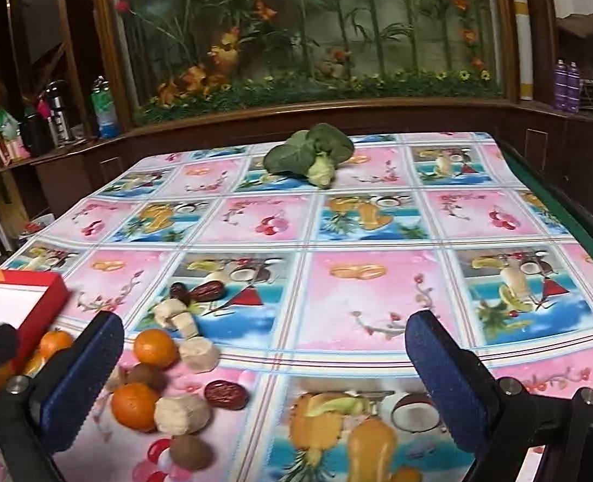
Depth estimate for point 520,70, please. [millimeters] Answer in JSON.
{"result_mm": 1107}
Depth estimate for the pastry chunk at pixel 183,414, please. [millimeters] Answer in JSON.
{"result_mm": 166}
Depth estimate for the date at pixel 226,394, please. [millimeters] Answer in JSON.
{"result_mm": 191}
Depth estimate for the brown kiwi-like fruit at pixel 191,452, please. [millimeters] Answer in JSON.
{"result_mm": 153}
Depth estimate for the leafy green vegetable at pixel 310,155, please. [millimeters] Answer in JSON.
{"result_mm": 475}
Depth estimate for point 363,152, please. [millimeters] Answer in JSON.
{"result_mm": 564}
